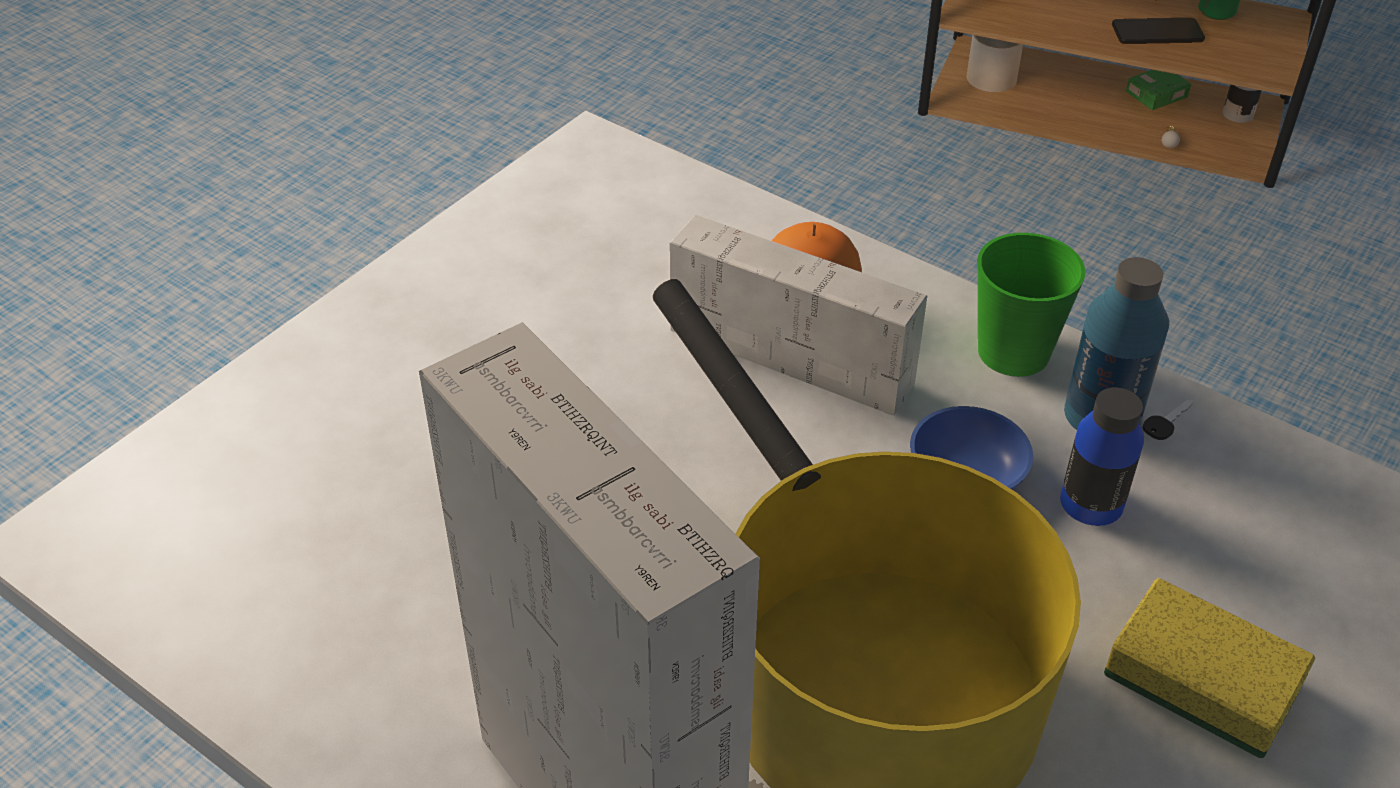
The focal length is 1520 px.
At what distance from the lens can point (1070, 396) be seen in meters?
1.104

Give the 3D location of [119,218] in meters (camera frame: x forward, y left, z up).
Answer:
(2.443, 0.931, 0.281)

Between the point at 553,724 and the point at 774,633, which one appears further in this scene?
the point at 774,633

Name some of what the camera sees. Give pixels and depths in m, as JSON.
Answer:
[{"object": "bottle", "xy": [1104, 459], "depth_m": 0.999}, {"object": "pot", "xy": [891, 607], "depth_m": 0.988}]

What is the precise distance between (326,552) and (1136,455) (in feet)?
1.781

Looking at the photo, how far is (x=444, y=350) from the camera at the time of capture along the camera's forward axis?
116.7 centimetres

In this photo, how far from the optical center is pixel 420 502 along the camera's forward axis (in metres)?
1.057

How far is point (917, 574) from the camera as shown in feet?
3.289

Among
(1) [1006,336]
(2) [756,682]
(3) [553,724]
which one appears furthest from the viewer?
(1) [1006,336]

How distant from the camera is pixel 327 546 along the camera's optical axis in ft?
3.373

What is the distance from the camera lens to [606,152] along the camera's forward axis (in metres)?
1.352

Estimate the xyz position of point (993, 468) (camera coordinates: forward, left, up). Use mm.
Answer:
(1076, -207, -53)

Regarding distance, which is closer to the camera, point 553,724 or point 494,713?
point 553,724

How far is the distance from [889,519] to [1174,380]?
1.009 feet

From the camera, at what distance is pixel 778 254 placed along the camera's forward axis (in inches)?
43.75

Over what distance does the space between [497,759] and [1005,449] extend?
0.419m

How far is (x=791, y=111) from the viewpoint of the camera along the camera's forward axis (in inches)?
104.99

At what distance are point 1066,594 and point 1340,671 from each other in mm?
217
